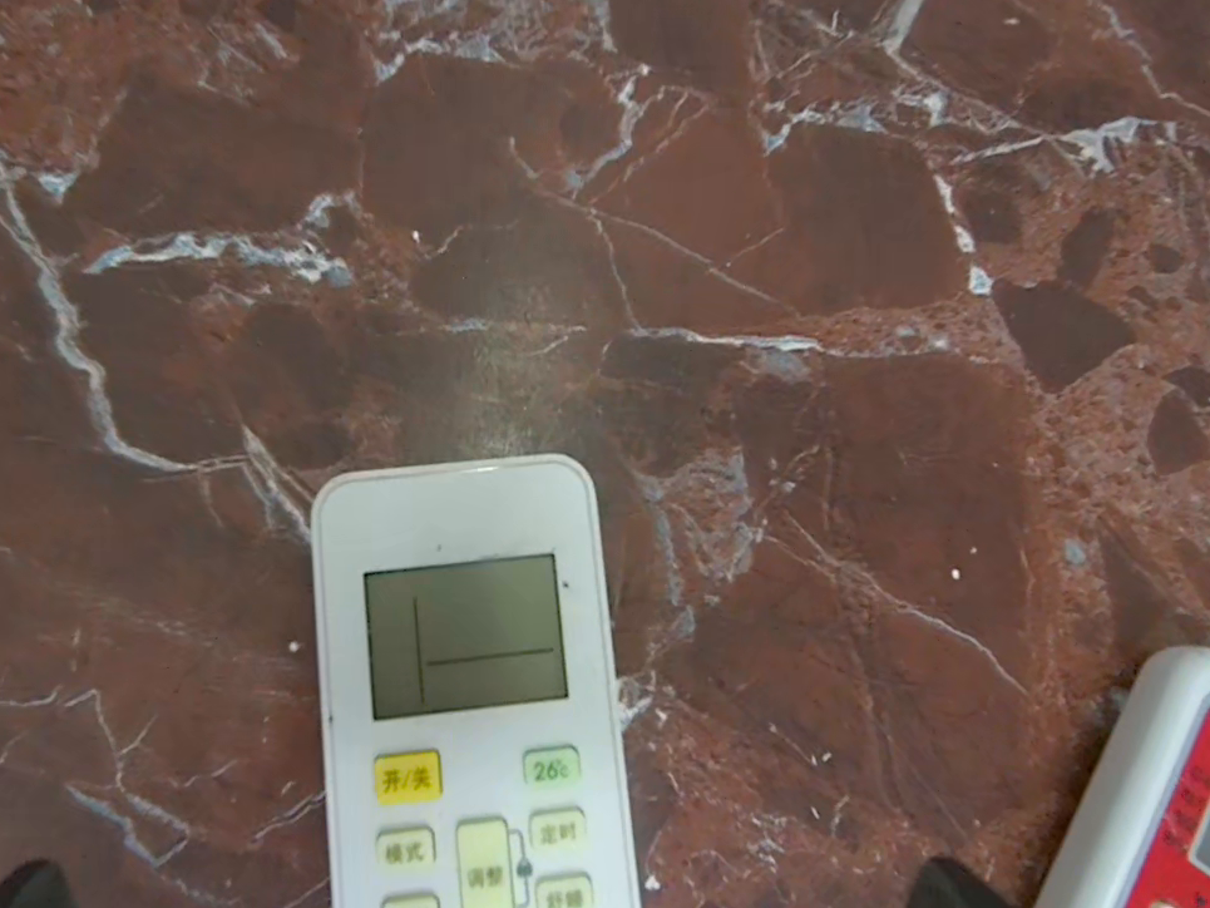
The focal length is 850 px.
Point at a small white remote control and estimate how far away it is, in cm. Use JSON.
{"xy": [488, 896], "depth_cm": 14.8}
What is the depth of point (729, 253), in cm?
18.9
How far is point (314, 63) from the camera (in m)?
0.190
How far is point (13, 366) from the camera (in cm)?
17.5
